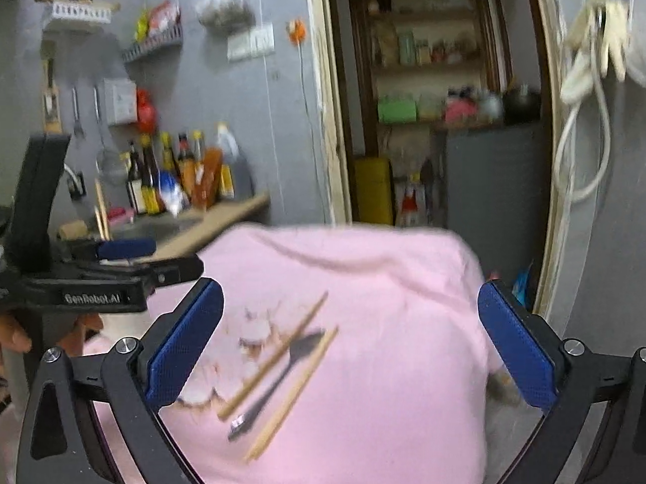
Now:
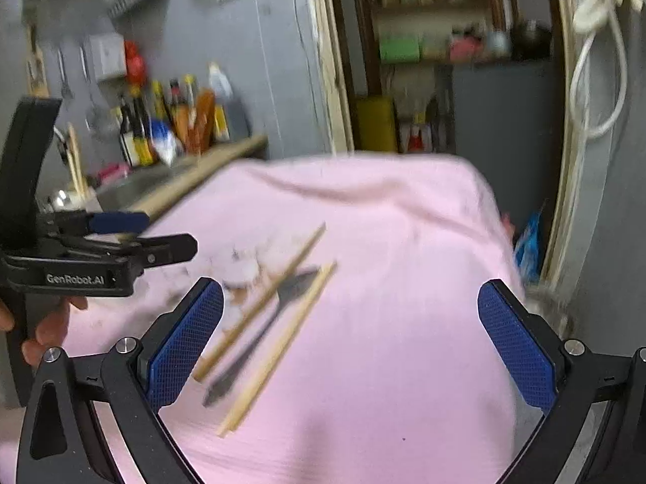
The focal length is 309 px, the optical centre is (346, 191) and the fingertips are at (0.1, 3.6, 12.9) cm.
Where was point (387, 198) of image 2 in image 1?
[382, 270]
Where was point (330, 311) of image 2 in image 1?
[333, 367]
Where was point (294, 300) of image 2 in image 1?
[303, 357]
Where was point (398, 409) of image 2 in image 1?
[388, 442]
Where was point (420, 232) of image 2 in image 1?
[409, 302]
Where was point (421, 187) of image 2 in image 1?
[412, 262]
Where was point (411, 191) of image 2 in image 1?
[402, 265]
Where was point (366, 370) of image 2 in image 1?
[363, 413]
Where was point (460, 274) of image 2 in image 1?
[442, 338]
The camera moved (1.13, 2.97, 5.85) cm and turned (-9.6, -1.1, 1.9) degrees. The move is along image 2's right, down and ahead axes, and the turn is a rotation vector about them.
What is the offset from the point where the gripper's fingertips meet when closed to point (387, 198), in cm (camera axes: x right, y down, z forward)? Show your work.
In image 1: (382, 270)
Lens distortion: too large to triangulate
Depth ≈ 39.0 cm
Right of the camera = (x - centre x) × depth / focal length = (387 - 346) × 39.0 / 309 = 5.2 cm
Down from the camera = (y - centre y) × depth / focal length = (198 - 191) × 39.0 / 309 = 0.9 cm
From the fingertips = (right, down, depth) - fingertips = (5.2, 0.9, 39.0) - (0.1, 3.6, 12.9) = (5.1, -2.7, 26.1) cm
Between the fingers? no
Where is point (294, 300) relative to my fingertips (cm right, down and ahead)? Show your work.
In image 1: (303, 357)
Lens distortion: too large to triangulate
Depth ≈ 26.5 cm
Right of the camera ≈ -4.7 cm
Down from the camera ≈ 9.9 cm
From the fingertips = (right, down, depth) - fingertips = (-4.7, 9.9, 26.5) - (0.1, 3.6, 12.9) = (-4.8, 6.3, 13.6) cm
Between the fingers? no
